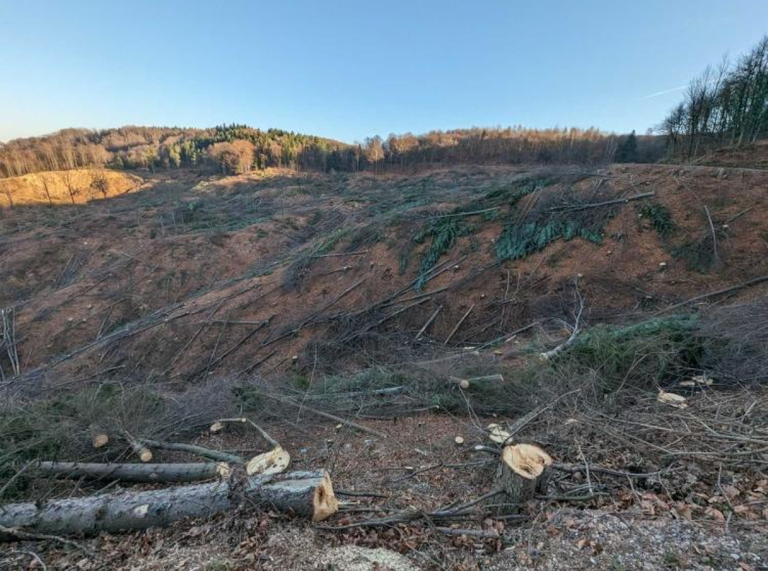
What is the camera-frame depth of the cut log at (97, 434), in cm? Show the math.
Opposite edges: (95, 424), (99, 448)
True size parallel to the image plane ≈ 27.8 cm
Size in the image = √((99 − 95)² + (448 − 424)²) = 24 px
Focal length ≈ 350 px
Depth = focal length × true size ÷ size in the image = 350 × 27.8 ÷ 24 = 405.4 cm
